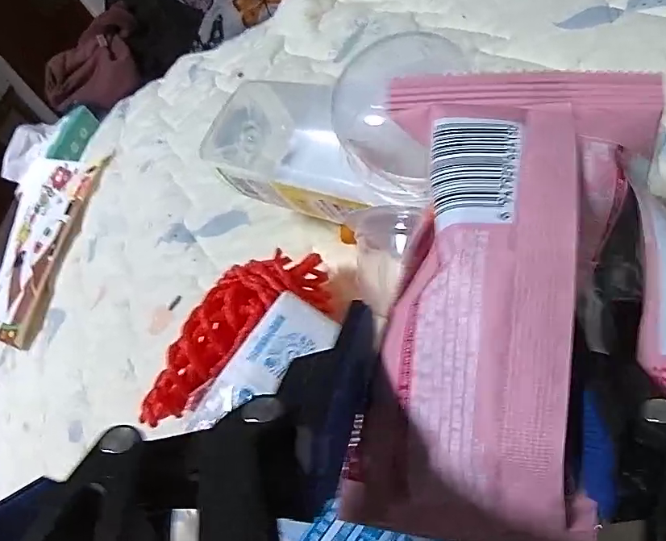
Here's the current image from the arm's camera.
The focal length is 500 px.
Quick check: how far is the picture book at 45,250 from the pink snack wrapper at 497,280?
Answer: 592 mm
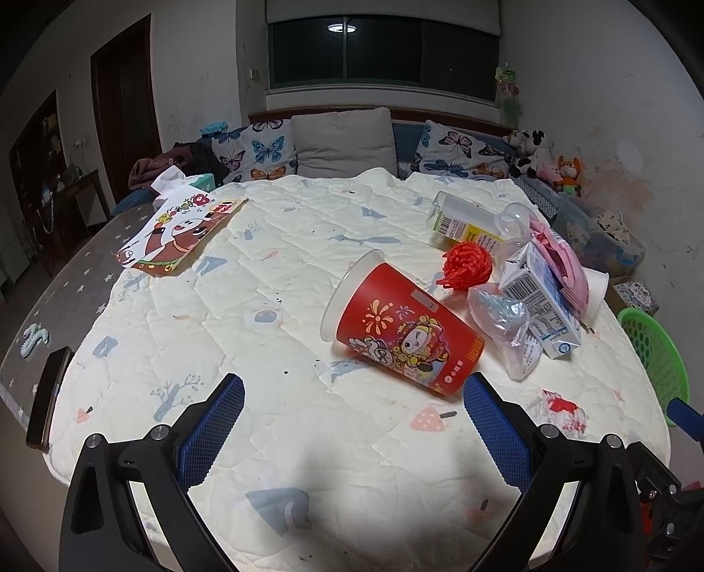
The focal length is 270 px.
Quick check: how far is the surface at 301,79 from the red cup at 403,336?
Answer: 2602 mm
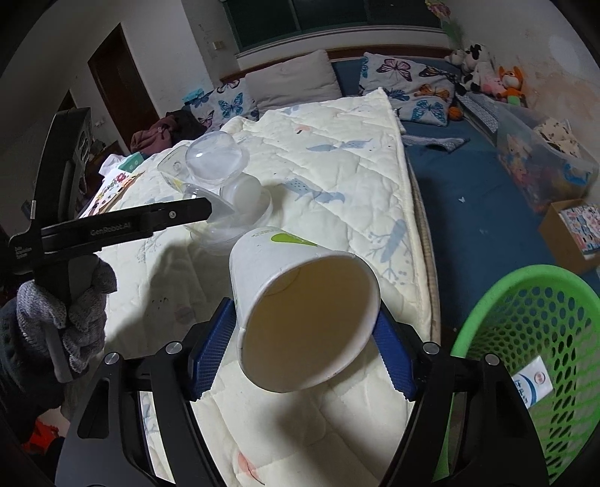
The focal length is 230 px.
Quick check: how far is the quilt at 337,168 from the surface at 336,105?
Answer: 250 mm
